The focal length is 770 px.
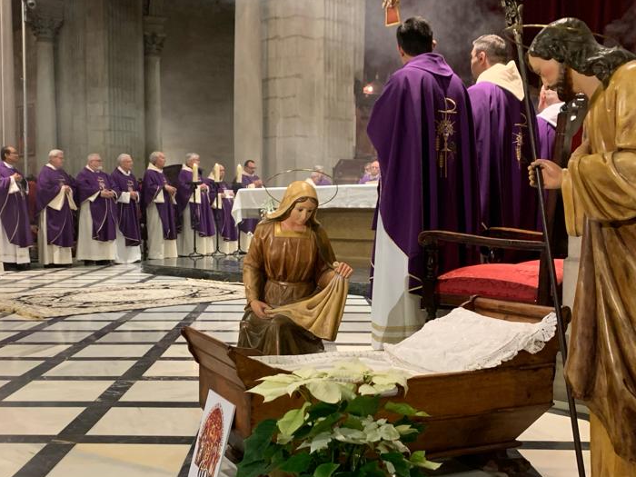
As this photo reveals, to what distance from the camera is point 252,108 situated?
14.8 m

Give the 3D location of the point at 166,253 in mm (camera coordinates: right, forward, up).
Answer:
(-2876, 14469, -277)

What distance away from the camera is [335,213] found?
31.2ft

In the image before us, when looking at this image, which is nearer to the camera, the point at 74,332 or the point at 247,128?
the point at 74,332

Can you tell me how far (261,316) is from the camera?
11.0 feet

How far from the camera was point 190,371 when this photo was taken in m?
4.69

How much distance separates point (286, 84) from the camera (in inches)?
575

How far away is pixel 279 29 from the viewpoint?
14.7 metres

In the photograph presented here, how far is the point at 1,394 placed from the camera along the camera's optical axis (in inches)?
158

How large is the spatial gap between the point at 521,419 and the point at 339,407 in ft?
4.32

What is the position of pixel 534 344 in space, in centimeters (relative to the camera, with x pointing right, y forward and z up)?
(77, 280, -38)

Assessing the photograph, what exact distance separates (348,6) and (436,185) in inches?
433

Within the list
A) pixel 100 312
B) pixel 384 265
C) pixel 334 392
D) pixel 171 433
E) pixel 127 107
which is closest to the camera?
pixel 334 392

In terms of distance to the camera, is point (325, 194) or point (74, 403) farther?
point (325, 194)

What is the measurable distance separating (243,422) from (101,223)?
11466mm

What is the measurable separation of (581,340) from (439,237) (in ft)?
7.07

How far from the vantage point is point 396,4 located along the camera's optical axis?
1104 cm

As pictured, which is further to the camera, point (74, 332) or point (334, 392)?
point (74, 332)

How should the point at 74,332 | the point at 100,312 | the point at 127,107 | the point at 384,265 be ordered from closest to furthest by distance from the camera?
the point at 384,265 < the point at 74,332 < the point at 100,312 < the point at 127,107

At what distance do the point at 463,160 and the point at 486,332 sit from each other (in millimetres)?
2006

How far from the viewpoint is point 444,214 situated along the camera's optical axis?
476cm

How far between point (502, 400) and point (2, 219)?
35.9ft

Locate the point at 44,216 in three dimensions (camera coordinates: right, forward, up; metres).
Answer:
(-4.63, 12.75, 0.37)
